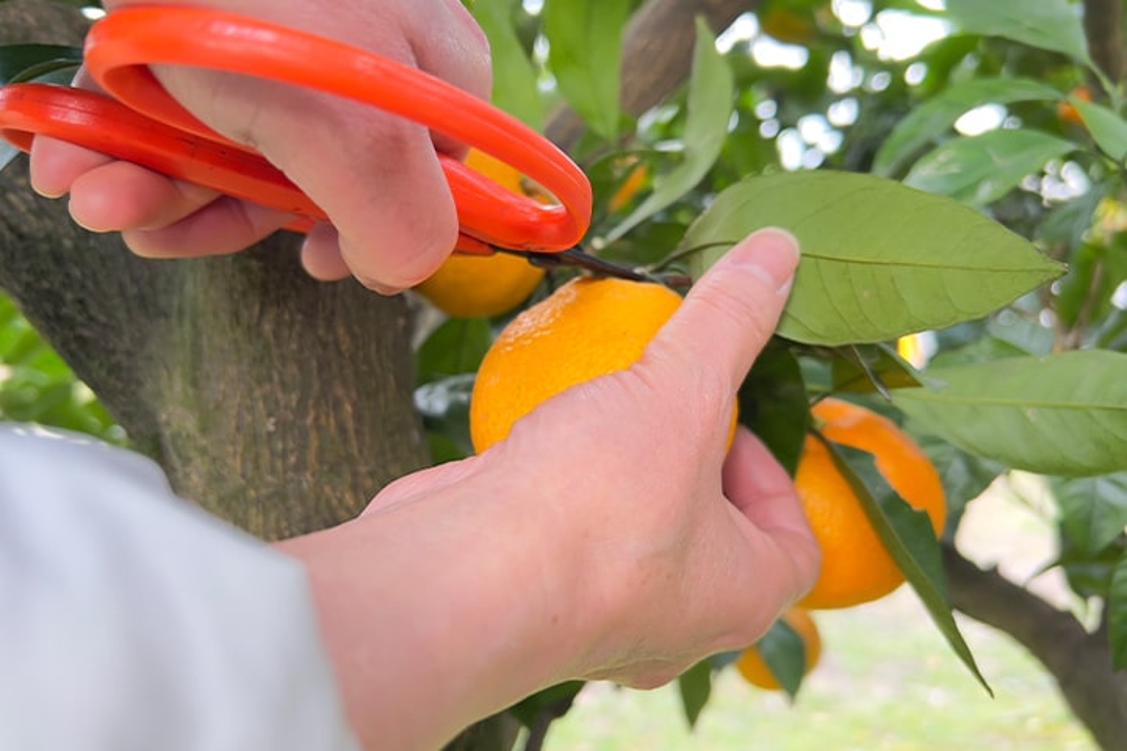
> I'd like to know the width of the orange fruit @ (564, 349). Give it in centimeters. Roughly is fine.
7 centimeters
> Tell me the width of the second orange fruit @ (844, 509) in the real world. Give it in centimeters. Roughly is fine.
7 centimeters
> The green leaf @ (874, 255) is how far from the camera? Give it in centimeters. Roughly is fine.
49 centimeters
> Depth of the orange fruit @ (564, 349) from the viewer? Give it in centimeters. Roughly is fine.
51 centimeters
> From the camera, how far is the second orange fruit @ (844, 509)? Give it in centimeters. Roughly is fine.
57 centimeters
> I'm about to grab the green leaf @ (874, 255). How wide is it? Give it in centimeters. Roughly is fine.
5 centimeters
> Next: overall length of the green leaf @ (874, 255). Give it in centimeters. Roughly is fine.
10 centimeters
